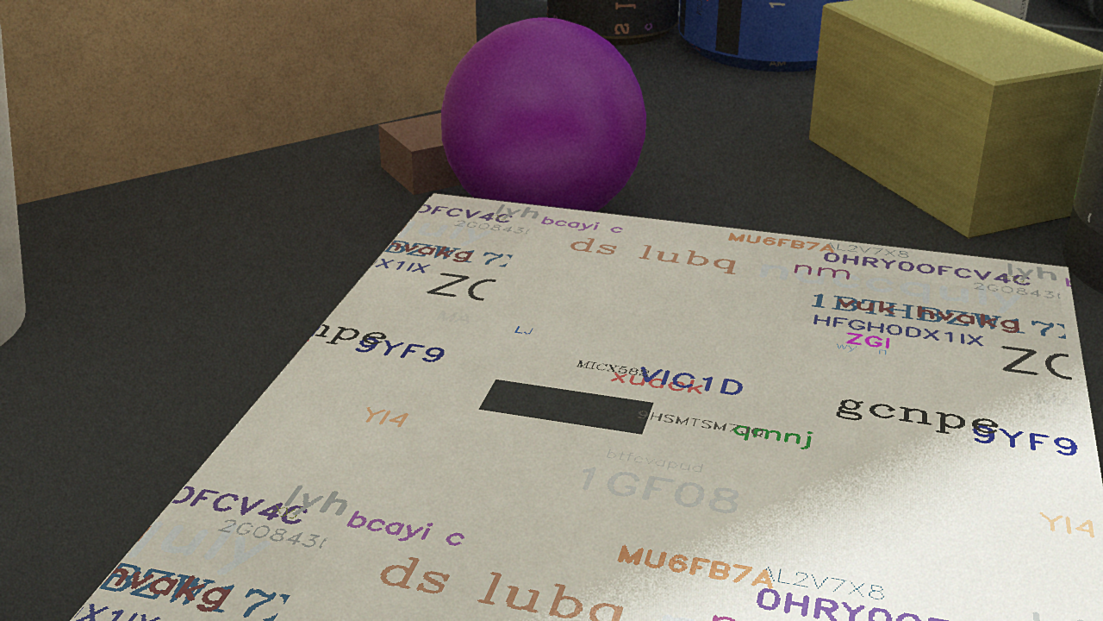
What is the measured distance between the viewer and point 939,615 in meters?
0.206

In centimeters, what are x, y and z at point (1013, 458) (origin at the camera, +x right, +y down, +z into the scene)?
(8.5, 2.7, 24.3)

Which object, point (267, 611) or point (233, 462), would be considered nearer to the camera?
point (267, 611)

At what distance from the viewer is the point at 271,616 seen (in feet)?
0.673

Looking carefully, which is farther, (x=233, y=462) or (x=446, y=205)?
(x=446, y=205)

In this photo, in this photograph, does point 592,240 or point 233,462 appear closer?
point 233,462

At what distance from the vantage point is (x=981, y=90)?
13.84 inches

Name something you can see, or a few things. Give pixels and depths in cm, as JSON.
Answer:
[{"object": "ball", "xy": [544, 116], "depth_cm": 33.9}]

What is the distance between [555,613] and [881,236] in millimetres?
200

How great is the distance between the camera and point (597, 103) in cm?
34.3

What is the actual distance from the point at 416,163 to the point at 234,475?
170mm

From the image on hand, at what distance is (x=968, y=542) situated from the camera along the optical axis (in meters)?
0.222

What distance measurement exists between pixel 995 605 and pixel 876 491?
3.2 centimetres

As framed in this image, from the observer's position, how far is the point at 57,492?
266 mm

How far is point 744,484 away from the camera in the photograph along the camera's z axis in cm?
23.6

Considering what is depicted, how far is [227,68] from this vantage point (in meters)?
0.406

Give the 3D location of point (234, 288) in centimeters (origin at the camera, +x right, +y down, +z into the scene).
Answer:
(-8.2, -0.6, 34.2)

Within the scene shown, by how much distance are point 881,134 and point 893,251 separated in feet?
0.292
